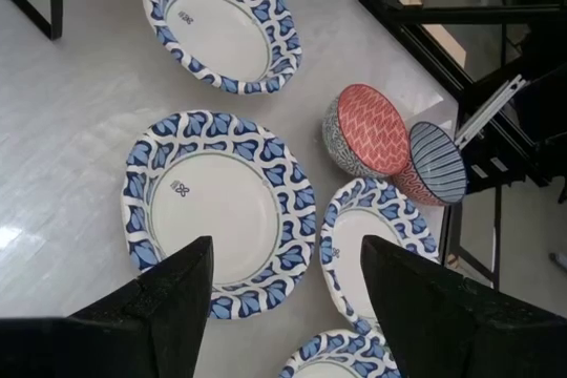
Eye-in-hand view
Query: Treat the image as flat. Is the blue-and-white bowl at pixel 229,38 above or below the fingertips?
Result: above
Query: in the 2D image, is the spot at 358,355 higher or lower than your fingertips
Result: lower
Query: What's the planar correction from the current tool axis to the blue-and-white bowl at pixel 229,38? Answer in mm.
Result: left: 45 and up: 91
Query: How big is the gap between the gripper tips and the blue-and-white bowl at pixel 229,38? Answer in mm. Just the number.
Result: 367
